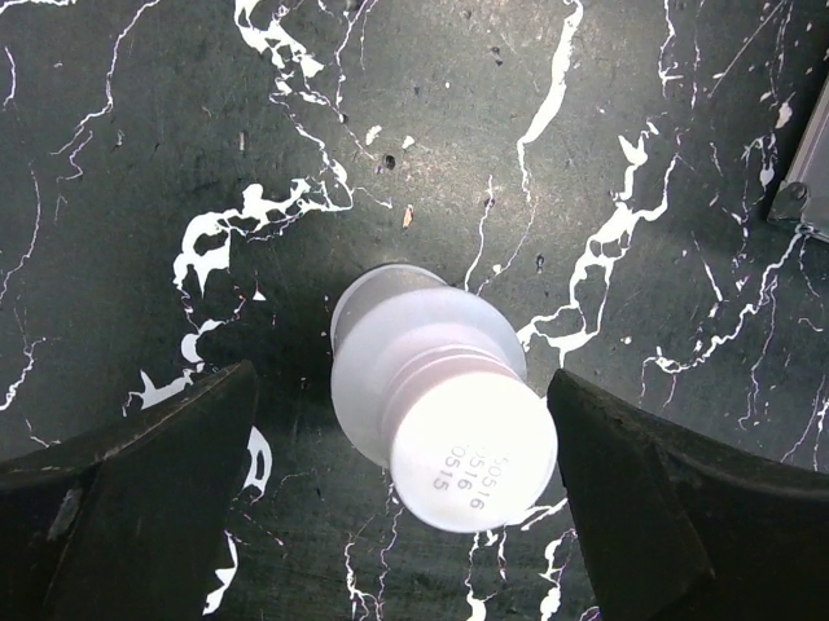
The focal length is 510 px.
Is the fingertip distance to the translucent white bottle at (433, 400) shorter than 13 cm? Reply YES or NO. YES
